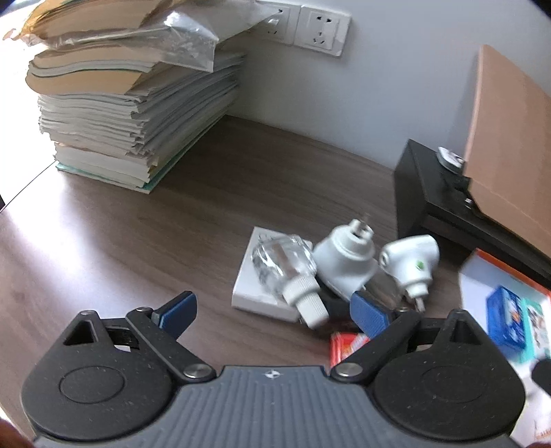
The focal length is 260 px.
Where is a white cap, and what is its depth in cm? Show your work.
Position in the image: (301, 291)
Edges: (293, 278), (320, 324)
Size in pixels = √((320 - 293)² + (324 - 278)²) = 53 px
Physical size ≈ 3.9 cm
Distance from the camera = focal length × physical size / size in pixels = 260 × 3.9 / 53 = 19.1 cm
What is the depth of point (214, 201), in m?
0.300
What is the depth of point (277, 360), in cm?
19.2
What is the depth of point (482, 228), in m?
0.244
